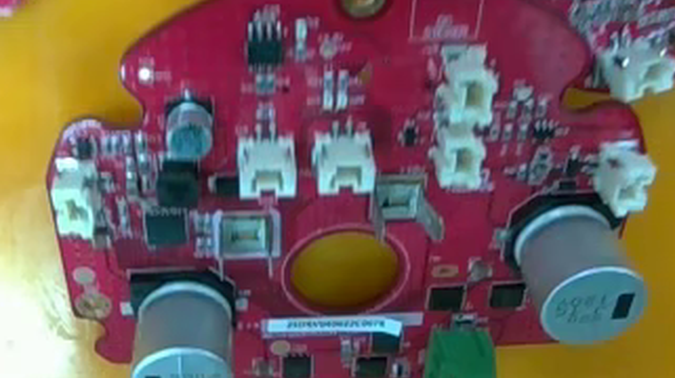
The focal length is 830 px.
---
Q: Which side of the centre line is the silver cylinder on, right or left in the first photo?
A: right
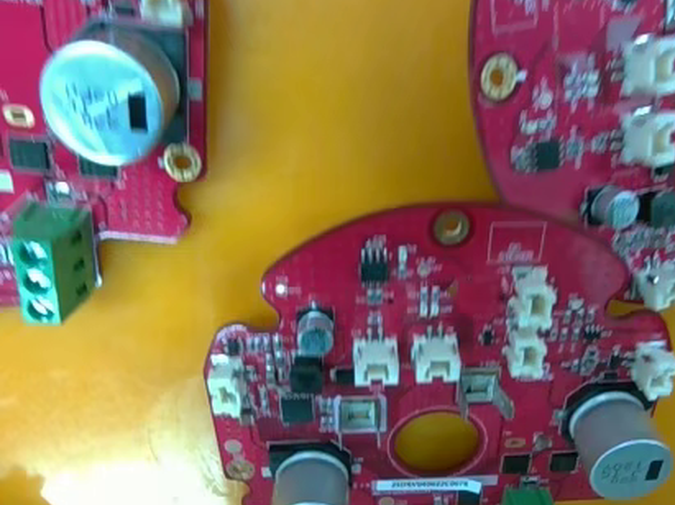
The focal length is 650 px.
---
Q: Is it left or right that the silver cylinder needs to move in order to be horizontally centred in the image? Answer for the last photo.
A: left
